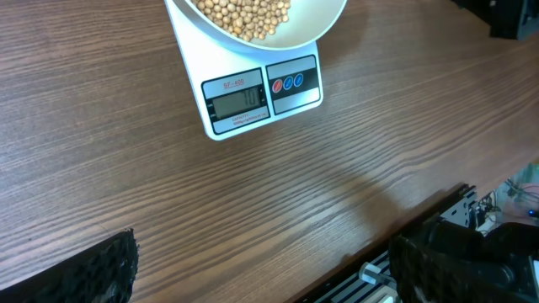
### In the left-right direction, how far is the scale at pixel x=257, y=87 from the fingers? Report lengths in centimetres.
Left 1.3 centimetres

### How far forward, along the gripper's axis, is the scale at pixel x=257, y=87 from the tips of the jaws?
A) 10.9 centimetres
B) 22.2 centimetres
B

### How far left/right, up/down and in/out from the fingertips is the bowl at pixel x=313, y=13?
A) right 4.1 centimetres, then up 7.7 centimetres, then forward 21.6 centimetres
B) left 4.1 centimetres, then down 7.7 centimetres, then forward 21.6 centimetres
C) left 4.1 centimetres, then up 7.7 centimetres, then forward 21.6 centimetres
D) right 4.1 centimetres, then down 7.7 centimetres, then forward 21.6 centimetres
A

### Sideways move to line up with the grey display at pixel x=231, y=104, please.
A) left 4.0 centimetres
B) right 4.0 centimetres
A

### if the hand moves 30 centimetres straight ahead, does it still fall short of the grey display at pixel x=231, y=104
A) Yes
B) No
B

